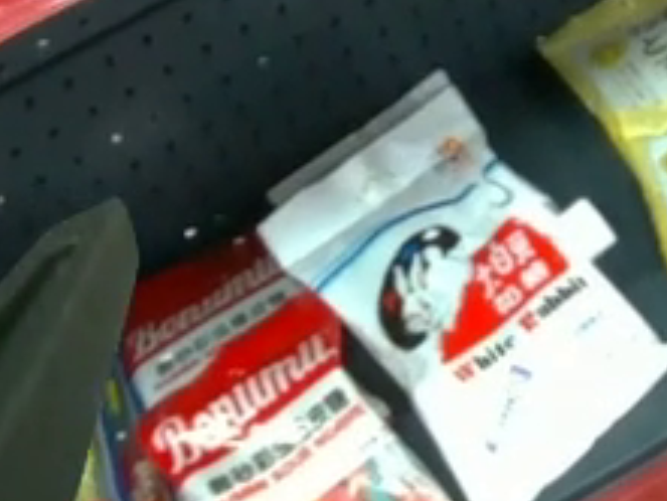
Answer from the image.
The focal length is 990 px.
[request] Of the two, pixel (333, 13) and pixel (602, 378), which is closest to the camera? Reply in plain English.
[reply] When pixel (333, 13) and pixel (602, 378) are compared by distance to the camera, the closer is pixel (602, 378).
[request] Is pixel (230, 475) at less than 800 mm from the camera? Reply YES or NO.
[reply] YES
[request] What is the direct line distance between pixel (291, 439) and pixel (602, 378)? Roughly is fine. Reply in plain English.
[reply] Going straight from pixel (291, 439) to pixel (602, 378) covers 162 mm.
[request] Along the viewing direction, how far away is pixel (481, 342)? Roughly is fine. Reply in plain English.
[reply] The image puts pixel (481, 342) at a depth of 509 mm.
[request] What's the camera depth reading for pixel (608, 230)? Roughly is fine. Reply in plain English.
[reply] The z-distance from the camera to pixel (608, 230) is 538 mm.
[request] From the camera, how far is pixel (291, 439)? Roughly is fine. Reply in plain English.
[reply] Along the camera's viewing axis, pixel (291, 439) is 510 mm out.
